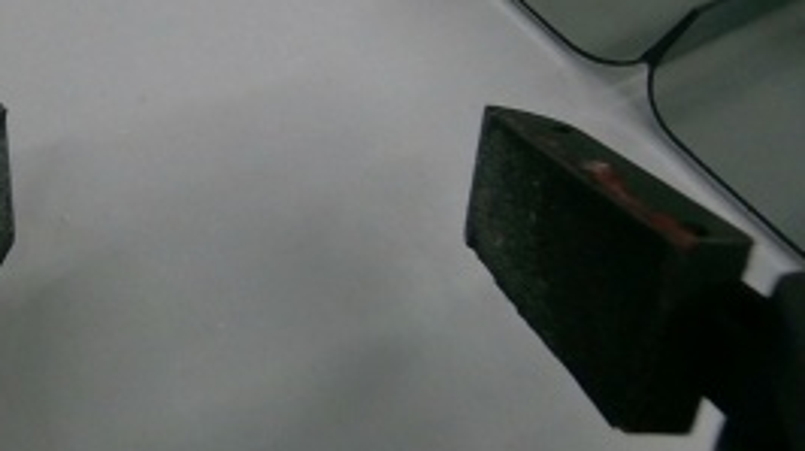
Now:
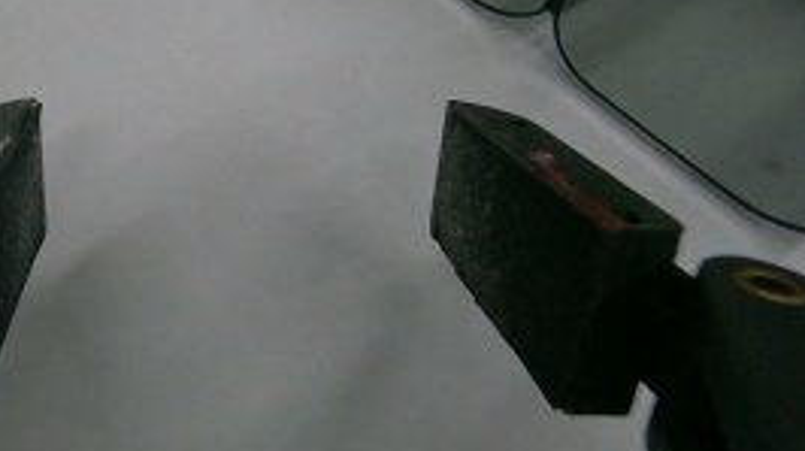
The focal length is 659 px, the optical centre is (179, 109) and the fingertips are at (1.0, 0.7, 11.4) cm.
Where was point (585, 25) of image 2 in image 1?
[679, 81]
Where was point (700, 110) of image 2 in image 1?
[788, 174]
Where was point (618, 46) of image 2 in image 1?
[710, 106]
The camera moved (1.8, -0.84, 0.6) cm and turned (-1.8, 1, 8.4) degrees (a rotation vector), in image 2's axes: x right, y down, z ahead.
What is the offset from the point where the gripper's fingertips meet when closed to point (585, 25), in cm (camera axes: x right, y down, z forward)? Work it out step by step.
In image 1: (679, 81)
Lens distortion: small
Corrected for the turn = (679, 81) rotated by (1.8, -1, -8.4) degrees = (652, -11)
Disparity in x = 652 - 585 = 67 px
Pixels from centre = 652 - 179 = 473 px
Depth = (focal length * move right - pixels from centre * move ahead) / disparity = (659 * 1.8 - 473 * 0.6) / 67 = (1186.2 - 283.8) / 67 = 902.4 / 67 = 13.5 cm
Right of the camera = (x - centre x) * depth / focal length = (585 - 179) * 13.5 / 659 = 8.3 cm
Down from the camera = (y - centre y) * depth / focal length = (25 - 109) * 13.5 / 659 = -1.7 cm
Offset = (right, down, depth) - fingertips = (8.3, -1.7, 13.5) - (1.0, 0.7, 11.4) = (7.3, -2.4, 2.1) cm
Between the fingers? no
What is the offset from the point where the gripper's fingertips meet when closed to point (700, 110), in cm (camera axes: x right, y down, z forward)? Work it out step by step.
In image 1: (788, 174)
Lens distortion: small
Corrected for the turn = (788, 174) rotated by (1.8, -1, -8.4) degrees = (768, 65)
Disparity in x = 768 - 700 = 68 px
Pixels from centre = 768 - 179 = 589 px
Depth = (focal length * move right - pixels from centre * move ahead) / disparity = (659 * 1.8 - 589 * 0.6) / 68 = (1186.2 - 353.4) / 68 = 832.8 / 68 = 12.2 cm
Right of the camera = (x - centre x) * depth / focal length = (700 - 179) * 12.2 / 659 = 9.6 cm
Down from the camera = (y - centre y) * depth / focal length = (110 - 109) * 12.2 / 659 = 0.0 cm
Offset = (right, down, depth) - fingertips = (9.6, 0.0, 12.2) - (1.0, 0.7, 11.4) = (8.6, -0.7, 0.8) cm
Between the fingers? no
